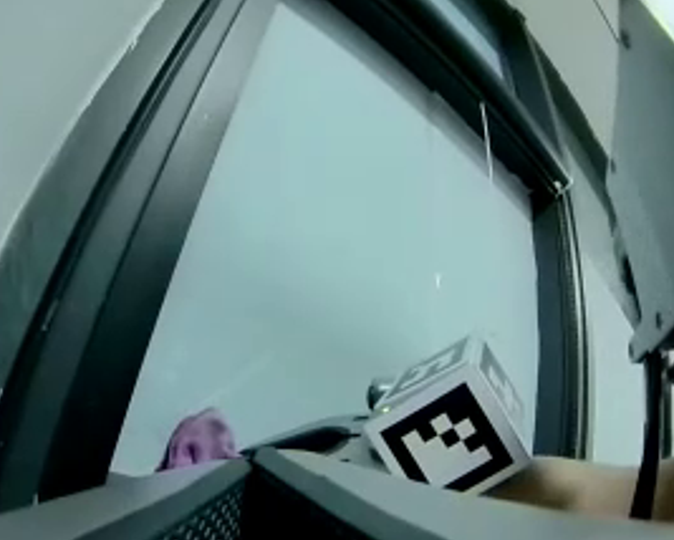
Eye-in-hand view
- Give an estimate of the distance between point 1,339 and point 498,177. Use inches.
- About 35.5 in apart.
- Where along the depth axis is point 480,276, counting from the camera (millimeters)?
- Point 480,276 sits about 674 mm away.
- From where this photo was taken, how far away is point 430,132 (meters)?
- The camera is 0.679 m from point 430,132.
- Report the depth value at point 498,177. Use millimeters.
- Point 498,177 sits about 836 mm away.
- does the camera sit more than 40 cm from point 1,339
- No.
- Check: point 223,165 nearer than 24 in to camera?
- Yes.
